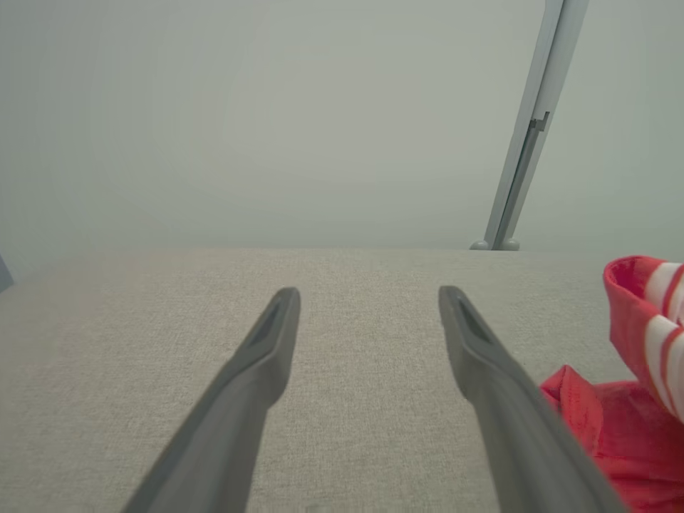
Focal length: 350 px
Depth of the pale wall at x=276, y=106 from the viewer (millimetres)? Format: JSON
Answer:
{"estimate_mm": 584}
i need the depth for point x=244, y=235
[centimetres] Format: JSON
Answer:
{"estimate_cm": 69.0}
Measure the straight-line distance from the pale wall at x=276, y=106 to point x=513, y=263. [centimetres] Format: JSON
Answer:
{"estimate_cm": 44.0}
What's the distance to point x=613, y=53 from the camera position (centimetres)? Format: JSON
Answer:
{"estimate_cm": 56.6}
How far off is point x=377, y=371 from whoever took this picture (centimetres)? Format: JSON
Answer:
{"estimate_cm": 24.1}
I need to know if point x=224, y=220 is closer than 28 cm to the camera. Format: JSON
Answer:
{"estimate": false}
